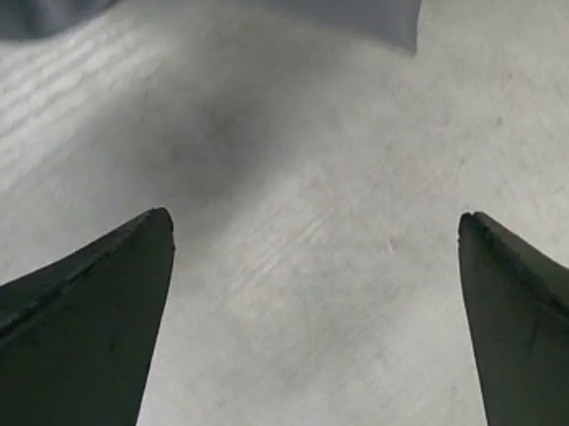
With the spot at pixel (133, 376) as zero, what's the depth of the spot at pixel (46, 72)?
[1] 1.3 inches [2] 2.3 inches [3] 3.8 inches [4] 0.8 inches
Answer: [3] 3.8 inches
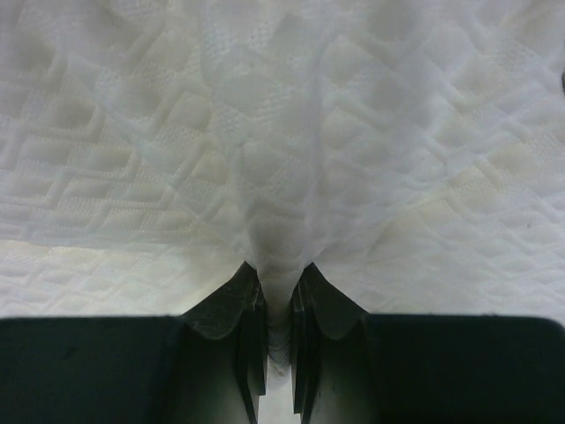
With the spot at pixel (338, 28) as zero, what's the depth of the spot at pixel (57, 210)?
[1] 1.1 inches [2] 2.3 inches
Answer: [1] 1.1 inches
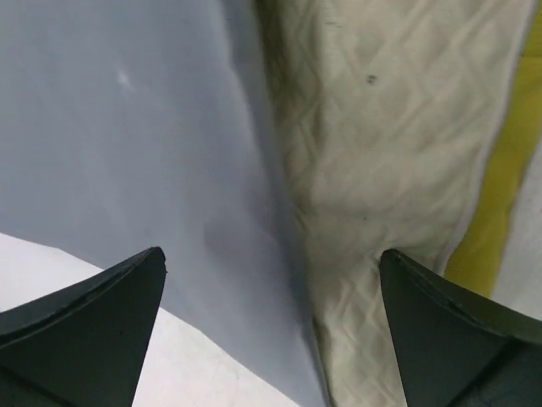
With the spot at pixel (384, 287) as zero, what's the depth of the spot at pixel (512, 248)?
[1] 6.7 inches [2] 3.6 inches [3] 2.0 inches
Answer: [3] 2.0 inches
